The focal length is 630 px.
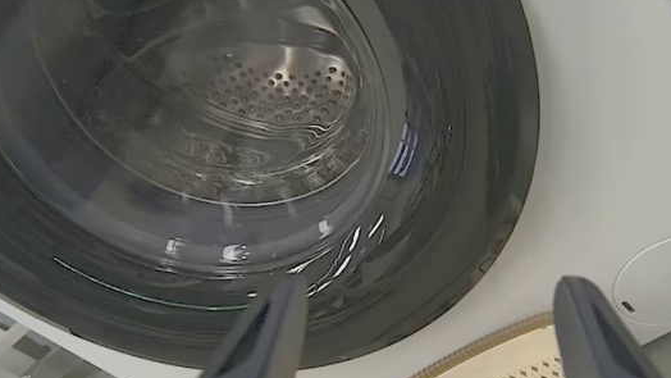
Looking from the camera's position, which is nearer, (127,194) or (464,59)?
(464,59)

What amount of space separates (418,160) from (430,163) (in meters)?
0.010

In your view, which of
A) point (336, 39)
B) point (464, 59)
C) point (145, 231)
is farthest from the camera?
point (145, 231)

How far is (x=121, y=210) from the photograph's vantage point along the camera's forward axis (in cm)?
52.1

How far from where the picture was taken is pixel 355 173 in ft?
1.562

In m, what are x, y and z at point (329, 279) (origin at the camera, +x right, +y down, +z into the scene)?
(-0.003, 0.068, 0.478)

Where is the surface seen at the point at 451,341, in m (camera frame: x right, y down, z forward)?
(0.104, 0.136, 0.555)

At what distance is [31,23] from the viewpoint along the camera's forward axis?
0.447 meters

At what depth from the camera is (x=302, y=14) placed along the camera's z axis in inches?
16.81

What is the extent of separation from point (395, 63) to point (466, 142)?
66 mm

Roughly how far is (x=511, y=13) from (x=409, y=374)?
1.221 ft

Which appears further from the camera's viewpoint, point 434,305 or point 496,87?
point 434,305

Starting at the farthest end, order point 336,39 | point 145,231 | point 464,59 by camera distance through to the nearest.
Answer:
point 145,231
point 336,39
point 464,59

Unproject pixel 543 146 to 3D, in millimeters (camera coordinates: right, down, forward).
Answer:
(144, -29, 424)

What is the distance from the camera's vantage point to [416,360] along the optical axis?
1.881 feet

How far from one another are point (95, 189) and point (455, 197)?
28.5 centimetres

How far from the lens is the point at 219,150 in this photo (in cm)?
51.6

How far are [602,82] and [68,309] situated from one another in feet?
1.427

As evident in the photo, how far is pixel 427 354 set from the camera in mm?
568

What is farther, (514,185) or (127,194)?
(127,194)

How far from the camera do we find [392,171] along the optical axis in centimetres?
43.6

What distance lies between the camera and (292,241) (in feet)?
1.666

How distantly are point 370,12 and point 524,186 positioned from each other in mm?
144
